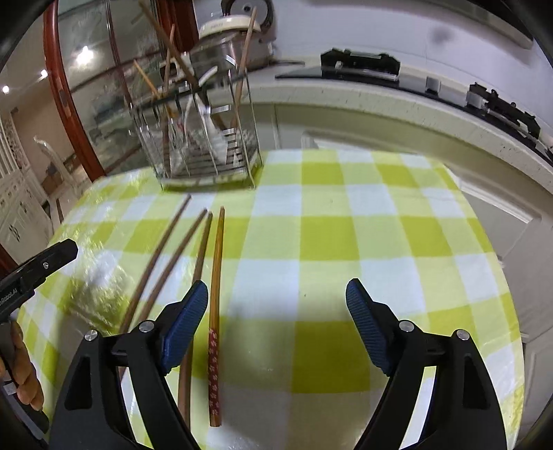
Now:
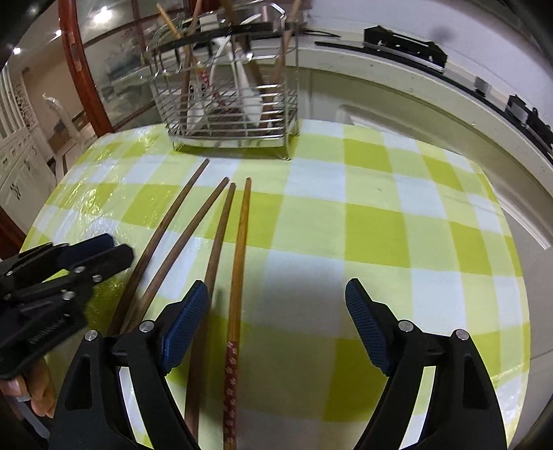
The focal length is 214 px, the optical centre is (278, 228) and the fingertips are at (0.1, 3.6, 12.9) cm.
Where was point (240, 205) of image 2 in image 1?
[216, 228]
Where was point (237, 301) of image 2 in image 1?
[216, 300]
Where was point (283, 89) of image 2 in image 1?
[240, 132]
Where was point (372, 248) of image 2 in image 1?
[324, 248]
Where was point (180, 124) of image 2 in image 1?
[165, 169]
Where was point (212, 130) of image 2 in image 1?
[190, 171]
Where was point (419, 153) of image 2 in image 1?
[373, 163]
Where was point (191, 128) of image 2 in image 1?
[174, 171]
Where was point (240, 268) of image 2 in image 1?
[218, 275]
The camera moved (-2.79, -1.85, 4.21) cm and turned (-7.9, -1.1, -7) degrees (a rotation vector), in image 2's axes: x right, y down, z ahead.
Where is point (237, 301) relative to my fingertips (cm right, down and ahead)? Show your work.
Same point in image 1: (216, 300)
Lens distortion: small
With the camera's turn undone = (216, 300) rotated by (7.9, 1.1, 7) degrees = (216, 261)
Shift in y = 261 - 301 = -40 px
Pixels from centre = 261 - 228 = 33 px
Depth = (focal length * move down - pixels from centre * move ahead) / shift = (214 * (-1.85) - 33 * 4.21) / (-40) = (-395.9 - 138.93) / (-40) = -534.83 / (-40) = 13.4 cm
Right of the camera ≈ -2.7 cm
Down from the camera ≈ 4.8 cm
From the fingertips = (right, down, depth) - fingertips = (-2.7, 4.8, 13.4) - (0.1, 3.6, 12.9) = (-2.8, 1.2, 0.5) cm
Is that point where the fingertips would close? maybe
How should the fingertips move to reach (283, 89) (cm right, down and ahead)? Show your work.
Same point in image 1: (240, 132)
Lens distortion: too large to triangulate
Estimated depth ≈ 15.9 cm
Right of the camera ≈ 0.5 cm
Down from the camera ≈ -12.2 cm
From the fingertips = (right, down, depth) - fingertips = (0.5, -12.2, 15.9) - (0.1, 3.6, 12.9) = (0.4, -15.8, 3.0) cm
Is that point where the fingertips would close? no
